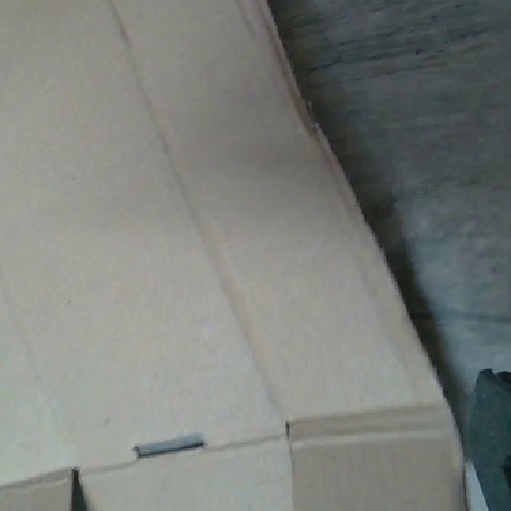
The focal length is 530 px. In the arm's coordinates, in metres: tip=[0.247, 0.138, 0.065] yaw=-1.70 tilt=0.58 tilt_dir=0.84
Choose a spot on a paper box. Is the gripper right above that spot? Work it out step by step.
Paper box: at (72, 195)
Where the gripper would land: (321, 319)
Error right in the image ≈ -0.087 m
Error up in the image ≈ 0.030 m
Image right, in the arm's axes = (cos(yaw), sin(yaw)) = (cos(-1.70), sin(-1.70)) = (-0.129, -0.992)
Image up, in the arm's axes = (-sin(yaw), cos(yaw)) = (0.992, -0.129)
Move = error right × image right + error up × image up = -0.087 × (-0.129, -0.992) + 0.030 × (0.992, -0.129) = (0.041, 0.082) m
New position = tip + move = (0.247, 0.138) + (0.041, 0.082) = (0.288, 0.220) m
Distance to move = √(0.041² + 0.082²) = 0.092 m
Lined up (within 0.02 m)? 0.092 ≥ 0.02, so no
